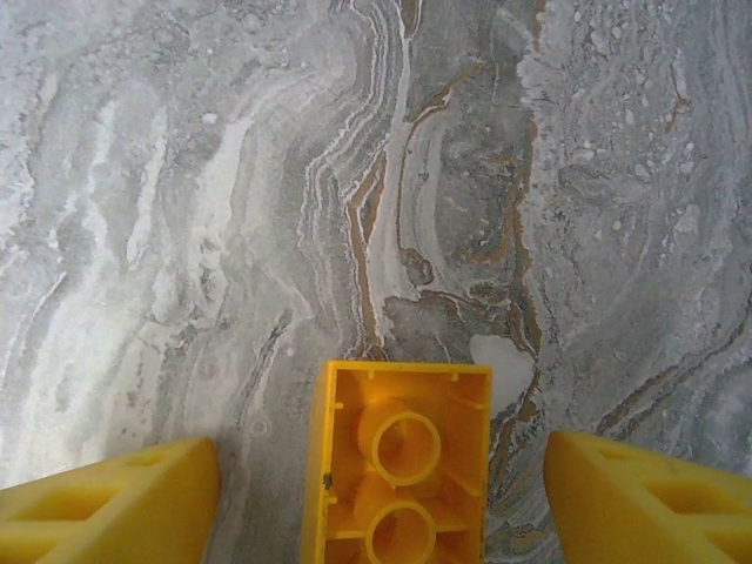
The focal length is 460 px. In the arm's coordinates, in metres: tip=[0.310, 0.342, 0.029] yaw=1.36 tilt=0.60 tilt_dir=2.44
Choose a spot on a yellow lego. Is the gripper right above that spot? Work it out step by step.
Yellow lego: at (400, 471)
Going straight down, the gripper lands at: (382, 456)
Error right in the picture ≈ 0.000 m
Error up in the picture ≈ 0.000 m
Picture right, in the arm's axes = (cos(yaw), sin(yaw)) = (cos(1.36), sin(1.36)) = (0.209, 0.978)
Picture up, in the arm's axes = (-sin(yaw), cos(yaw)) = (-0.978, 0.209)
Move = error right × picture right + error up × picture up = 0.000 × (0.209, 0.978) + 0.000 × (-0.978, 0.209) = (0.000, 0.000) m
Target = tip + move = (0.310, 0.342) + (0.000, 0.000) = (0.310, 0.342) m
Distance to move = √(0.000² + 0.000²) = 0.000 m
Lined up (within 0.02 m)? 0.000 < 0.02, so yes
